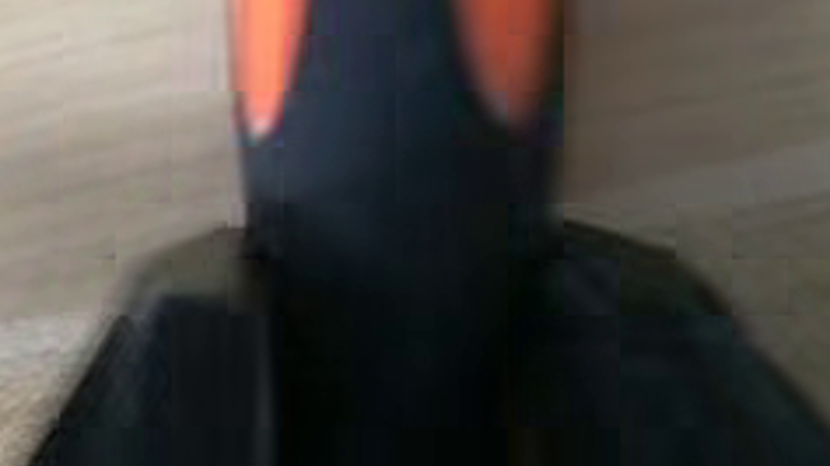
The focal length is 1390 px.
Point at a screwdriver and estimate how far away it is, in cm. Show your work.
Location: (386, 113)
Edge pixels: (257, 257), (530, 257)
Apparent span = 530 - 257 = 273 px
Physical span ≈ 1.9 cm
Depth = focal length × physical span / apparent span = 1390 × 1.9 / 273 = 9.7 cm
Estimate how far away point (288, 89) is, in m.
0.095
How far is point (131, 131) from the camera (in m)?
0.123
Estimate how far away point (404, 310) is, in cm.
9.2
